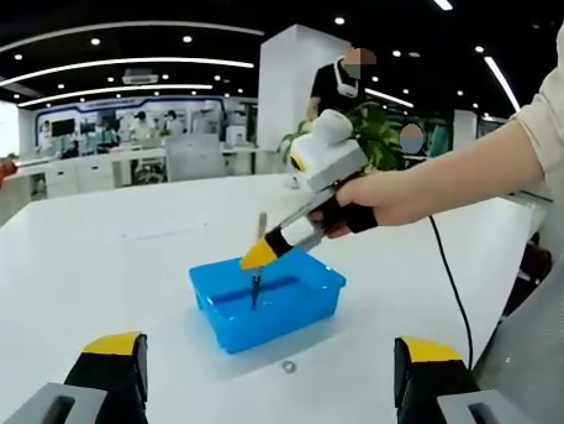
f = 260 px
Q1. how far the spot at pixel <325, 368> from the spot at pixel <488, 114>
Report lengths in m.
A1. approx. 6.28 m

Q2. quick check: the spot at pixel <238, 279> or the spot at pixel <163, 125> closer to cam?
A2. the spot at pixel <238, 279>

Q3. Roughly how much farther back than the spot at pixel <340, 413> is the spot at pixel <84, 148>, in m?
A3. approx. 3.82 m

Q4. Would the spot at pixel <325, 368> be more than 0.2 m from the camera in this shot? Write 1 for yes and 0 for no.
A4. 1

